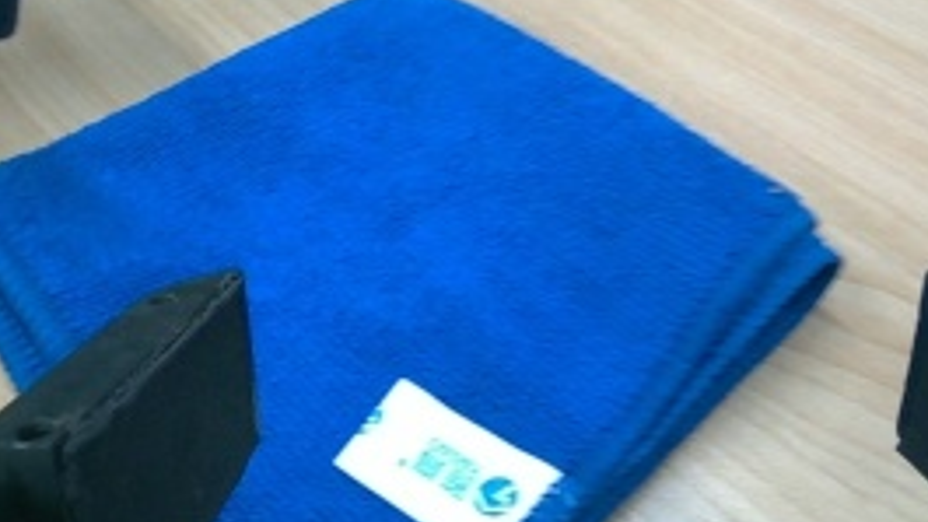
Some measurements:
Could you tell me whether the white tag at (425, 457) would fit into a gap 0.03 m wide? yes
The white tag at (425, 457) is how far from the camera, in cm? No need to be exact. About 14 cm from the camera.
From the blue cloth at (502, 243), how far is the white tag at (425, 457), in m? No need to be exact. approx 0.05 m
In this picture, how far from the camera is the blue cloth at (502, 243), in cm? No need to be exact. 17 cm, roughly.
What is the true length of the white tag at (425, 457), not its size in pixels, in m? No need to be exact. Roughly 0.03 m.
